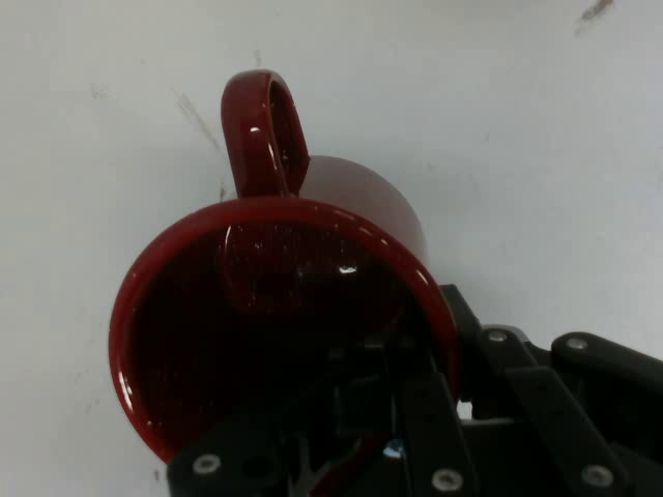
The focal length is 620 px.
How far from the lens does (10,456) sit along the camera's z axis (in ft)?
1.270

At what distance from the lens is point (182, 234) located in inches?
5.99

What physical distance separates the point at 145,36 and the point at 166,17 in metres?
0.017

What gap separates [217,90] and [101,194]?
9.3 cm

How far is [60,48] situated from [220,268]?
0.242 m

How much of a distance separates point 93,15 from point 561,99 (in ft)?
0.881

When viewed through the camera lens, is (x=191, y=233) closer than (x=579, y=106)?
Yes

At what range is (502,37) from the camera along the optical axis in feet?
1.015

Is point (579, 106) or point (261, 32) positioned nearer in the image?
point (579, 106)

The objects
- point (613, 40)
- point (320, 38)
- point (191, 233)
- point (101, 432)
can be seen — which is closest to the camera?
point (191, 233)

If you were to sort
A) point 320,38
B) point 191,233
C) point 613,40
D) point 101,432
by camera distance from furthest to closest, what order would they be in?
point 101,432 → point 320,38 → point 613,40 → point 191,233

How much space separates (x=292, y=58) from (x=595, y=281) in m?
0.192

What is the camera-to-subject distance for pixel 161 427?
0.177 metres

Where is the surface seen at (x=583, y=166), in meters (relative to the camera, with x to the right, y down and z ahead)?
(0.119, -0.039, 0.300)

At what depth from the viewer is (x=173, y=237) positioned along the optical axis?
153 mm

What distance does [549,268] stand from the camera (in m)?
0.303

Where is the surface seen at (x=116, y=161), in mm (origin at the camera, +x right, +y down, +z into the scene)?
(-126, -51, 369)

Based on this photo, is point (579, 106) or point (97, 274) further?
point (97, 274)

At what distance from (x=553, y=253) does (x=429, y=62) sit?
0.373 ft

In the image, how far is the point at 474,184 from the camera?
12.34 inches

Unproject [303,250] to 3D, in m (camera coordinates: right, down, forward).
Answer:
(-0.010, 0.001, 0.217)

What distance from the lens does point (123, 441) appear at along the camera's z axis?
1.198 feet

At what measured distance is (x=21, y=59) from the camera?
0.387 metres
